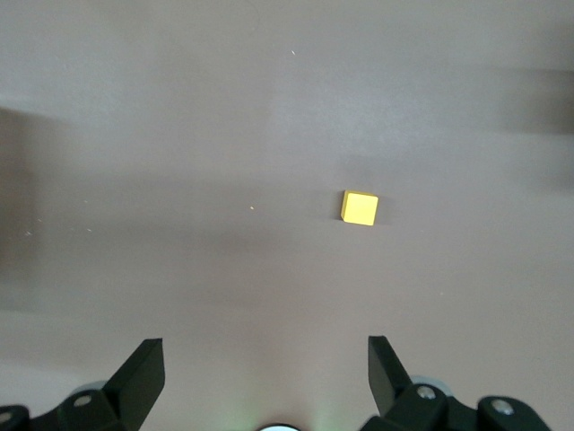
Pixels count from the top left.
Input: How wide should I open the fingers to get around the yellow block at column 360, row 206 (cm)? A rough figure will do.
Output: Probably around 5 centimetres.
